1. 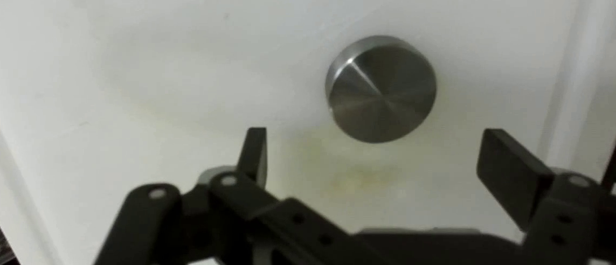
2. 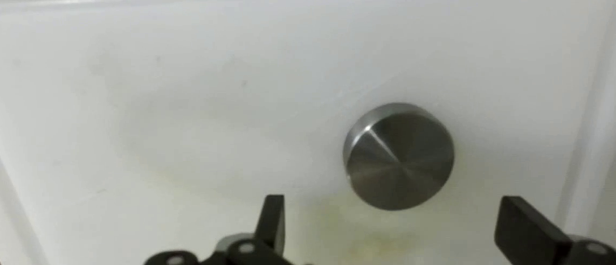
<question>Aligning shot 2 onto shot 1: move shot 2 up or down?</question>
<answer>up</answer>
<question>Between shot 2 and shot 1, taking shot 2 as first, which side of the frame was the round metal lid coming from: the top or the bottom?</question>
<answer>the bottom</answer>
